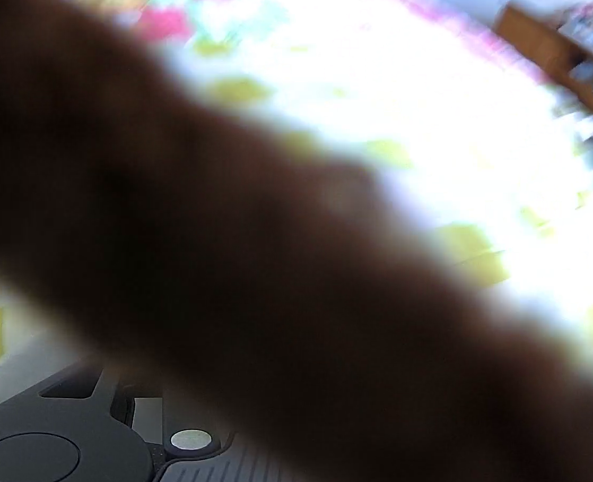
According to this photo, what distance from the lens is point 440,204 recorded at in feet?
0.935

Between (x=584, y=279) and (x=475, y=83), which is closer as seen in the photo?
(x=584, y=279)

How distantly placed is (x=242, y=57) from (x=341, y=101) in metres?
0.123

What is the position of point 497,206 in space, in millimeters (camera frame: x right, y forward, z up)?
(175, 313, 29)

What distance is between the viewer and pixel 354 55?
470mm

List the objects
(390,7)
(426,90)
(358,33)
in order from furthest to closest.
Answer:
1. (390,7)
2. (358,33)
3. (426,90)

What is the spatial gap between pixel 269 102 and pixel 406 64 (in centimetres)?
27.3

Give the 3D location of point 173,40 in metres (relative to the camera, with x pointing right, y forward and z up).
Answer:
(-0.141, 0.394, 0.226)

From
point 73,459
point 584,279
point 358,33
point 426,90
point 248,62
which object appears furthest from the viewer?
point 358,33

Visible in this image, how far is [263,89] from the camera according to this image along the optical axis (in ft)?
1.129

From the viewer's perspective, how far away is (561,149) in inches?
17.15

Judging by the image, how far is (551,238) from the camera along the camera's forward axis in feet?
0.984

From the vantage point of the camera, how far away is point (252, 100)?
12.82 inches

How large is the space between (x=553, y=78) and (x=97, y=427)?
64.65 inches

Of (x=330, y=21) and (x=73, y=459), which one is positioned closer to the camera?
(x=73, y=459)

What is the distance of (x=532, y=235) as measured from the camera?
297 mm

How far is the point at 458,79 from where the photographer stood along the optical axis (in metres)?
0.495

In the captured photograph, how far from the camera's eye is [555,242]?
0.297m

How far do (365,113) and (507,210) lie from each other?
0.522 feet

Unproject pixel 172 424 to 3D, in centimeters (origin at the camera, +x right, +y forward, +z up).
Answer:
(-2.4, 6.7, -3.5)

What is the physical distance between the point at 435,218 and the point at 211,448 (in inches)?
9.58

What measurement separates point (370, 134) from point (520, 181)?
6.43 inches

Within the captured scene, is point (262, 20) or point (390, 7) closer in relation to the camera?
point (262, 20)
